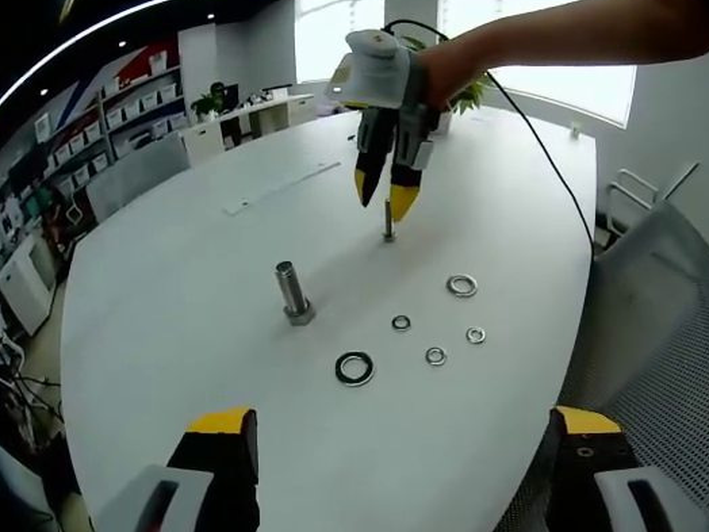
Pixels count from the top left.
Prompt: Estimate how far from the lens pixel (x=225, y=386) is. Give it in metres.
Response: That's 0.235 m.

Prompt: Determine whether pixel (x=309, y=95) or pixel (x=186, y=264) is closer to the camera.
Response: Pixel (x=186, y=264) is in front.

Prompt: How far back from the lens is pixel (x=283, y=446) (metres)?
Response: That's 0.188 m.

